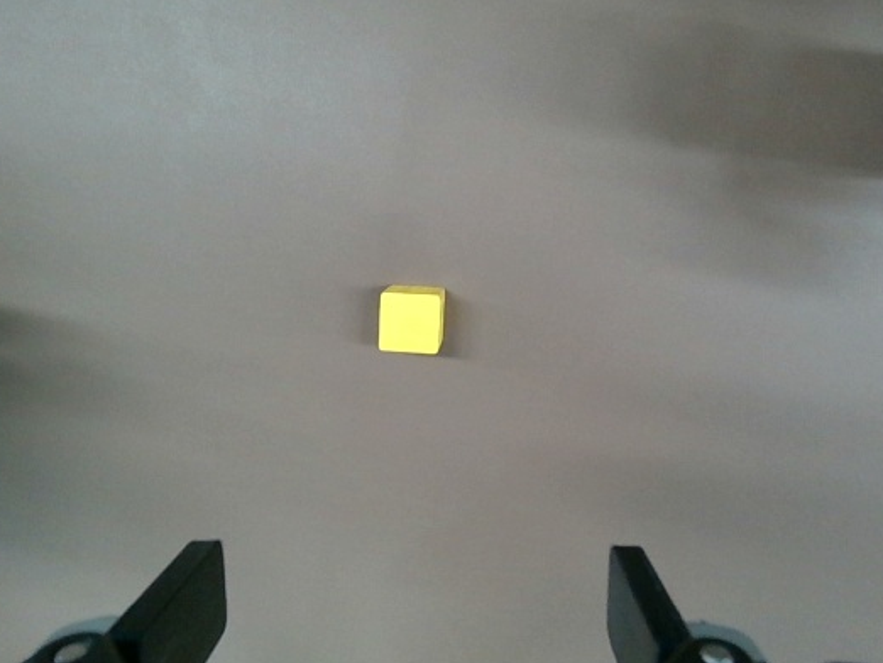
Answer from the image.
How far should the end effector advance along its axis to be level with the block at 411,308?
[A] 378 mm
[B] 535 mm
A
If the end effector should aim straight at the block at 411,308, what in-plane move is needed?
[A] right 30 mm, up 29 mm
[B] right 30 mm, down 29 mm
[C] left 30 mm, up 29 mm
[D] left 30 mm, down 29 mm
C
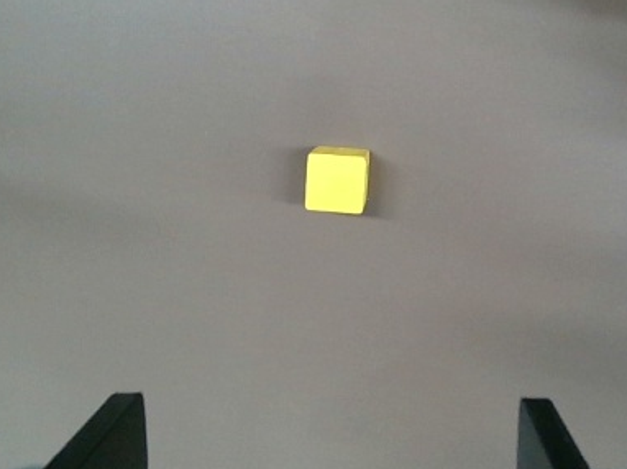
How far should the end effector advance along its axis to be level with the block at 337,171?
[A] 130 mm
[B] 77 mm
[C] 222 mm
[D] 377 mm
D
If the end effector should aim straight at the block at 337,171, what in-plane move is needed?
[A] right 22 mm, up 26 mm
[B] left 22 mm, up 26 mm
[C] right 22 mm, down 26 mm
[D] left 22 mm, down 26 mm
B
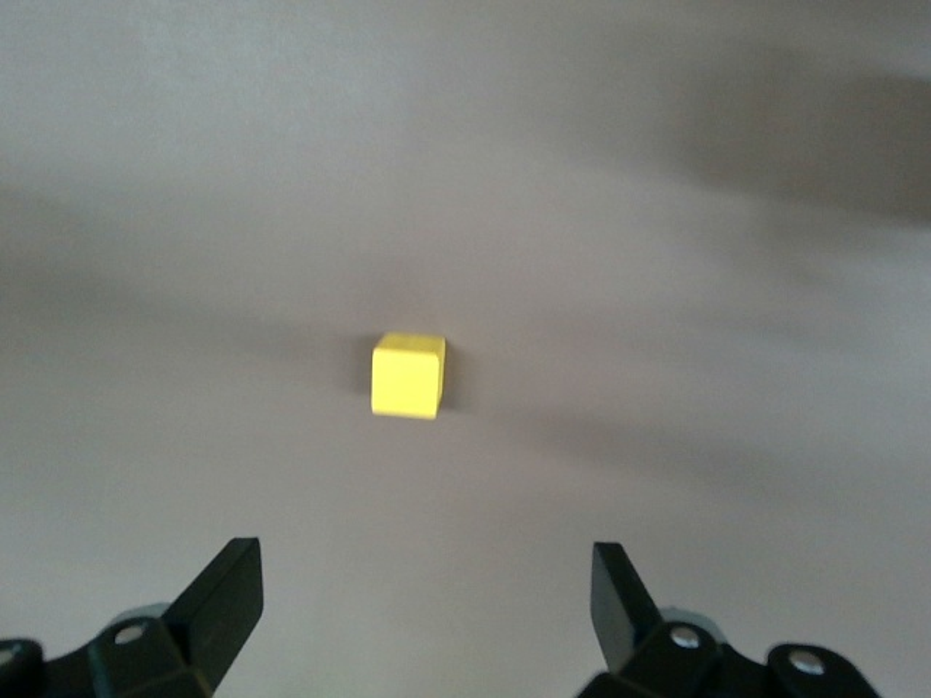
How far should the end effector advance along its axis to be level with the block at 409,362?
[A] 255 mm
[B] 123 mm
A
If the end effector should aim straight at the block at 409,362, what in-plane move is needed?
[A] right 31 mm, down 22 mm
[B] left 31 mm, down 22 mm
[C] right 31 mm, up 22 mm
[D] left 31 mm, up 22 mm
D
